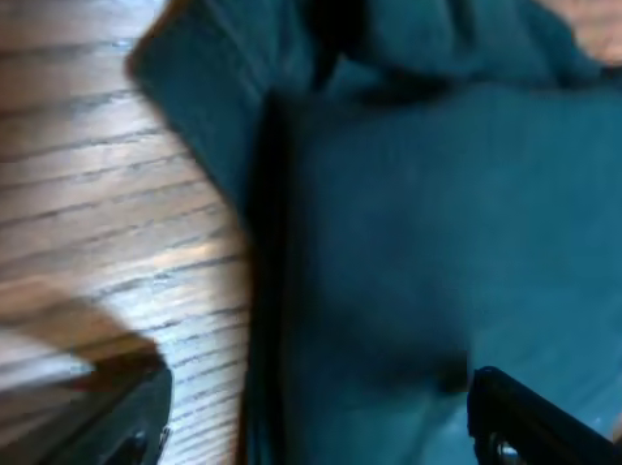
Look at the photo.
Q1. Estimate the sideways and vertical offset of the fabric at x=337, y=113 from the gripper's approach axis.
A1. 0.2 in right / 2.2 in up.

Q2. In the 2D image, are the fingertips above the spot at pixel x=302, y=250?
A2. No.

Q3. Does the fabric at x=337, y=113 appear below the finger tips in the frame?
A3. No.

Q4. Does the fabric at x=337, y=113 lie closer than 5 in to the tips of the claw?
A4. Yes.

